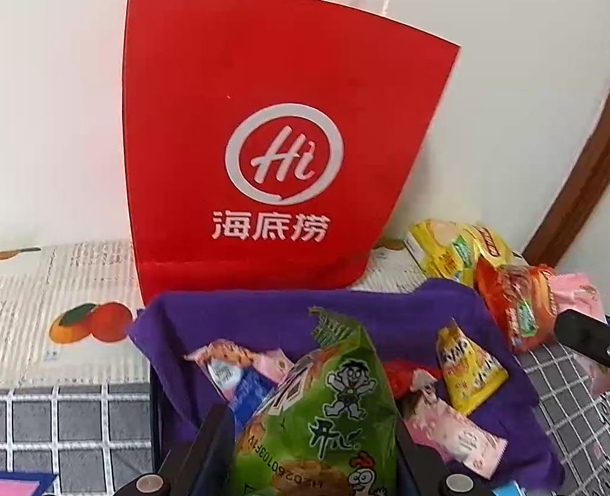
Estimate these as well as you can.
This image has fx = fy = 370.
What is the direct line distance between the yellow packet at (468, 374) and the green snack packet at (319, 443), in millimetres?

264

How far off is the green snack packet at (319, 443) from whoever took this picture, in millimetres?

78

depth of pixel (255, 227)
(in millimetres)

297

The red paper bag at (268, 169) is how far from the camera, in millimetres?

262

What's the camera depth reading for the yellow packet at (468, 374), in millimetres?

290

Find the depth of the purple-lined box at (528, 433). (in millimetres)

262

